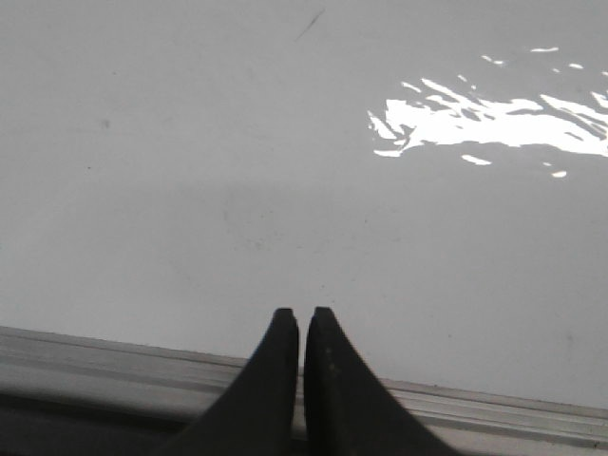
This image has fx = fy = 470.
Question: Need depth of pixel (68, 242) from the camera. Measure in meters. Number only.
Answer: 0.187

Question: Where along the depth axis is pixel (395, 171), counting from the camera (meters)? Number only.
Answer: 0.181

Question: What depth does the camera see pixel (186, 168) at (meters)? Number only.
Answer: 0.189

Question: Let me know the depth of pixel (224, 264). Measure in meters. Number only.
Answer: 0.180

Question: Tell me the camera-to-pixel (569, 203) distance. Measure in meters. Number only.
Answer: 0.171

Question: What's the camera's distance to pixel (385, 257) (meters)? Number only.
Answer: 0.175

